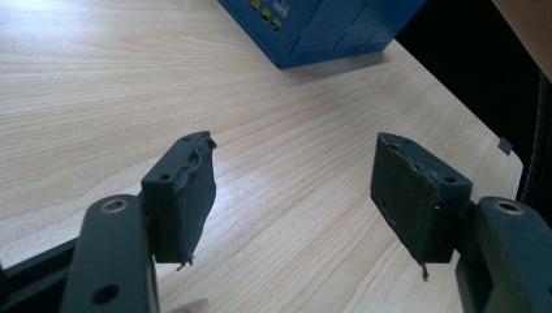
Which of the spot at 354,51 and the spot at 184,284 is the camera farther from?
The spot at 354,51, by depth.

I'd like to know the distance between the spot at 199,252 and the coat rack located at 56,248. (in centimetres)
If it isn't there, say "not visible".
not visible

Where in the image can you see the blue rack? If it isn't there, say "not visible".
326,33

